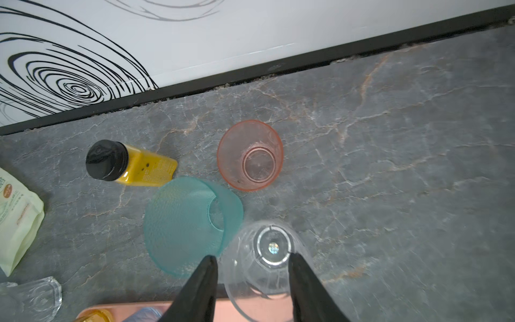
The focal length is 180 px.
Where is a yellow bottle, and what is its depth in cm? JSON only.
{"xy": [118, 162], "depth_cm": 19.6}
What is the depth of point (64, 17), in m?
0.224
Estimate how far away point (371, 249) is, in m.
0.226
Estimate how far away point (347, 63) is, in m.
0.267
